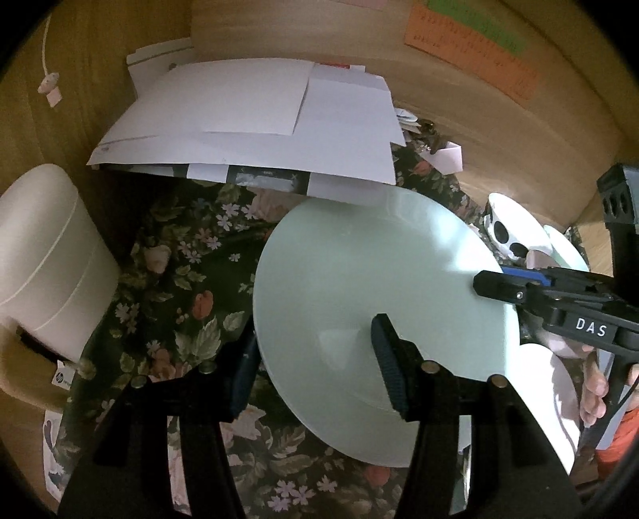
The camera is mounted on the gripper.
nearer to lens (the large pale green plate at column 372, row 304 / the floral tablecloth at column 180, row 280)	large pale green plate
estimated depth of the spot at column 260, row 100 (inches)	5.1
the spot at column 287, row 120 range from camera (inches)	4.8
